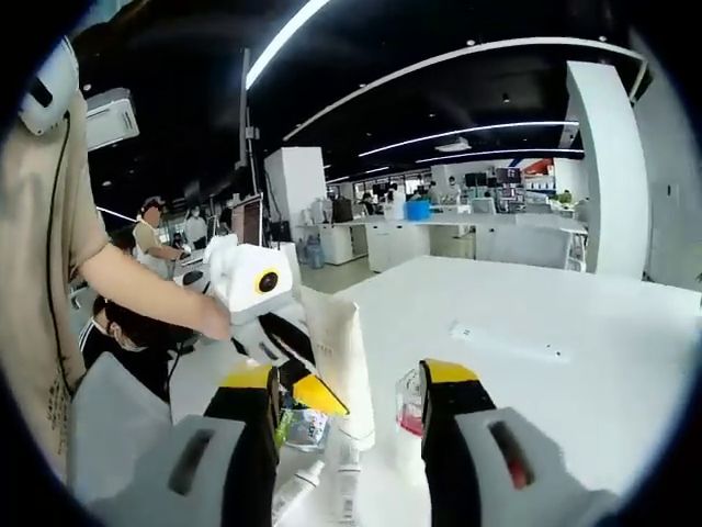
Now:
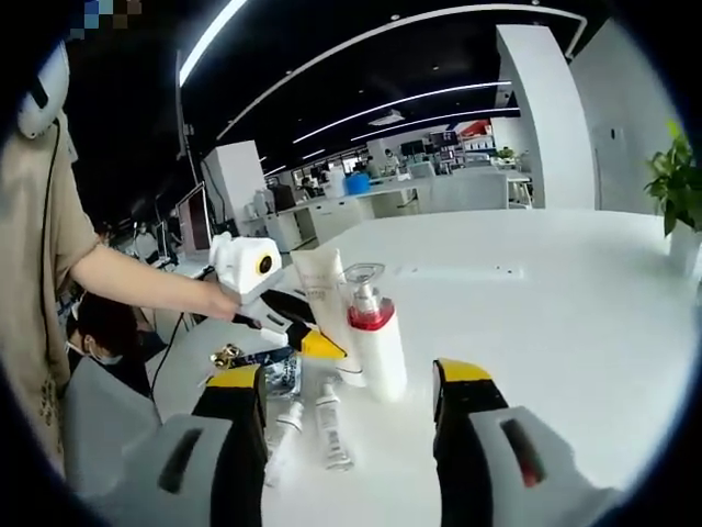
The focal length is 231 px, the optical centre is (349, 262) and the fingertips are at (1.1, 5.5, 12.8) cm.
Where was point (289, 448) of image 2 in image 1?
[302, 504]
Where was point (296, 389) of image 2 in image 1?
[321, 444]
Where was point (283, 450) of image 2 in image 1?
[296, 505]
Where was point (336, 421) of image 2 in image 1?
[355, 490]
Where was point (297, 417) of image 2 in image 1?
[316, 475]
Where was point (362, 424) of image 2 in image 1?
[381, 497]
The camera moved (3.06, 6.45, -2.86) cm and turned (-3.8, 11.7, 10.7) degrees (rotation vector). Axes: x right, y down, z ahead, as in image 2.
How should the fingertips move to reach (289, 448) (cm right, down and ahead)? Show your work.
Match in image 1: (302, 504)
Lens distortion: too large to triangulate
Depth ≈ 17.9 cm
Right of the camera ≈ -6.4 cm
Down from the camera ≈ 19.7 cm
Offset = (right, down, depth) − fingertips = (-6.4, 19.7, 17.9) − (1.1, 5.5, 12.8) = (-7.5, 14.2, 5.1) cm
Between the fingers? no
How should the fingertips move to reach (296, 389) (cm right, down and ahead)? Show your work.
Match in image 1: (321, 444)
Lens distortion: too large to triangulate
Depth ≈ 28.4 cm
Right of the camera ≈ -7.4 cm
Down from the camera ≈ 17.9 cm
Offset = (right, down, depth) − fingertips = (-7.4, 17.9, 28.4) − (1.1, 5.5, 12.8) = (-8.5, 12.4, 15.6) cm
Between the fingers? no
